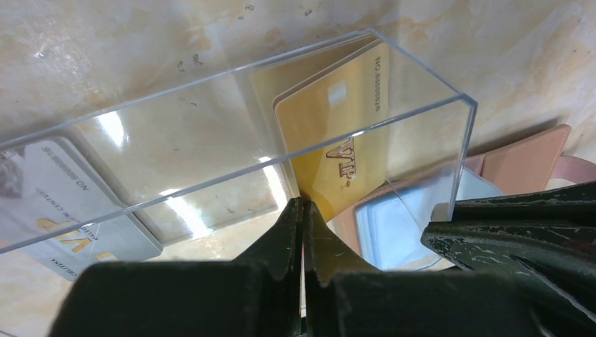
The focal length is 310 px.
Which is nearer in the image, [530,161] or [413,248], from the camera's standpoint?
[530,161]

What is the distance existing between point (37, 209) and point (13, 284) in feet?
0.224

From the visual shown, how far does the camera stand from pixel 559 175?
0.237 meters

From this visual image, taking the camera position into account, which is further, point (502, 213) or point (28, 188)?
point (28, 188)

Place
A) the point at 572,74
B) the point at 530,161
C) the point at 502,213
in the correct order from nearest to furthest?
the point at 502,213 < the point at 572,74 < the point at 530,161

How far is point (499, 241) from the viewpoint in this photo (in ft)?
0.336

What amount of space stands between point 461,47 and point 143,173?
16.3 cm

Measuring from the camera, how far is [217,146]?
0.148m

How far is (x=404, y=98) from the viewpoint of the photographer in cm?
15.5

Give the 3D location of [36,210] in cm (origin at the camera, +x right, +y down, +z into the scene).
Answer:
(-12.6, 2.1, 14.9)

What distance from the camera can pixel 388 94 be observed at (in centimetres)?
15.2

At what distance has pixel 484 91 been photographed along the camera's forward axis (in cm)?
16.5

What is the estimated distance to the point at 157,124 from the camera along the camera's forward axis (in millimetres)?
134

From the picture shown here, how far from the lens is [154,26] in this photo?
0.109 m

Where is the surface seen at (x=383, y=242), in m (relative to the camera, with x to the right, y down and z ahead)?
(0.062, 0.053, 0.222)

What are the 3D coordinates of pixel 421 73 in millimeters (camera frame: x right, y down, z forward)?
(60, -46, 148)

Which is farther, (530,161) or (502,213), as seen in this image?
(530,161)

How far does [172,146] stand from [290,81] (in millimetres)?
61

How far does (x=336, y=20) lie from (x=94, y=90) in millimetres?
98

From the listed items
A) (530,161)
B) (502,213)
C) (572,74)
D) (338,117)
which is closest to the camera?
(502,213)

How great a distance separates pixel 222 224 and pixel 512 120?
187mm

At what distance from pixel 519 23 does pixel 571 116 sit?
0.097 meters

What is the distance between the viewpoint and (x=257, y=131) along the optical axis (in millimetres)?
148
